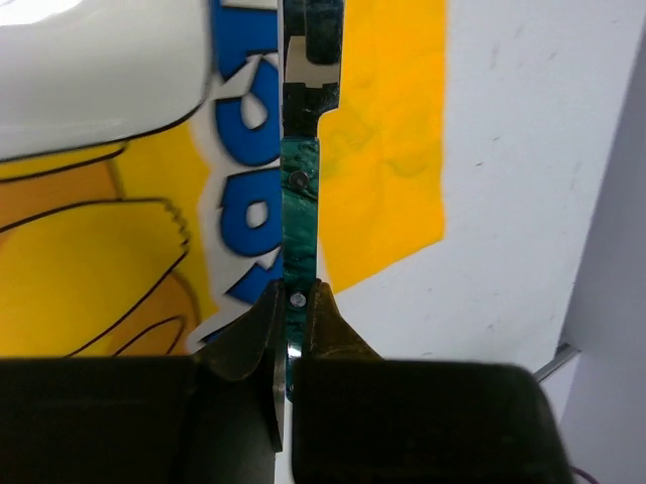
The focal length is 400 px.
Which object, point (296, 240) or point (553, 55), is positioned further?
point (553, 55)

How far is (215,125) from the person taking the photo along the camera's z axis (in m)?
0.168

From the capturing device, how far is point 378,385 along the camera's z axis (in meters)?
0.032

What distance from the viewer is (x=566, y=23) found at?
271 mm

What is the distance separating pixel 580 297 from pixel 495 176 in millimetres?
311

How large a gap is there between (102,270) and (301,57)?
0.122m

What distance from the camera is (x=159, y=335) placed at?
19.3 cm

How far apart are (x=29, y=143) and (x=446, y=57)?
0.208m

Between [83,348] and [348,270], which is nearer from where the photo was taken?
[83,348]

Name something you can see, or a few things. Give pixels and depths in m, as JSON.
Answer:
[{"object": "plate", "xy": [91, 70], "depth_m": 0.137}, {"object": "knife", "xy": [300, 202], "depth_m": 0.125}]

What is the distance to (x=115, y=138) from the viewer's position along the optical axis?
0.494 ft

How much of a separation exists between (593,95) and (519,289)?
180 mm

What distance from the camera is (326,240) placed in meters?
0.227

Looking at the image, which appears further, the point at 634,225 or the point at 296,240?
the point at 634,225

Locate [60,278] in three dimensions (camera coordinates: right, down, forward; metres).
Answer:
(-0.104, 0.013, 0.159)

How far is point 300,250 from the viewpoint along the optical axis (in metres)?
0.132

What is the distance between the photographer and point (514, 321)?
1.316 ft

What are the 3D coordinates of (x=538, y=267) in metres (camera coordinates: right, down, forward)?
(0.219, 0.021, 0.386)
